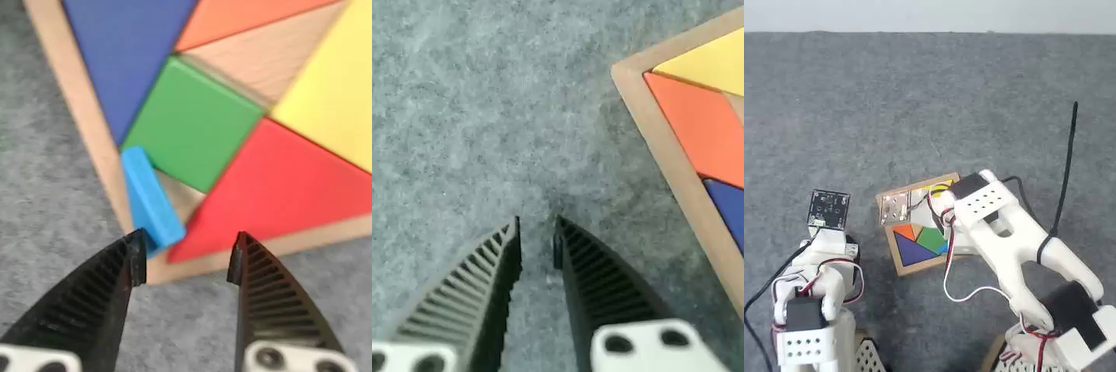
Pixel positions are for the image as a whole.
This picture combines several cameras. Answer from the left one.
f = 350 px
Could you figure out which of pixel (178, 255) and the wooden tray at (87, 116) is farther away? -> pixel (178, 255)
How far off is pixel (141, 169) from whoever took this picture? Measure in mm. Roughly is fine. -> 114 millimeters
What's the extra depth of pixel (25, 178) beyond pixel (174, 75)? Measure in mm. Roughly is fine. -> 22 millimeters
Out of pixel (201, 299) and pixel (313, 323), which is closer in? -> pixel (313, 323)
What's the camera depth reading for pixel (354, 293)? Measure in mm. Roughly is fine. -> 175 millimeters
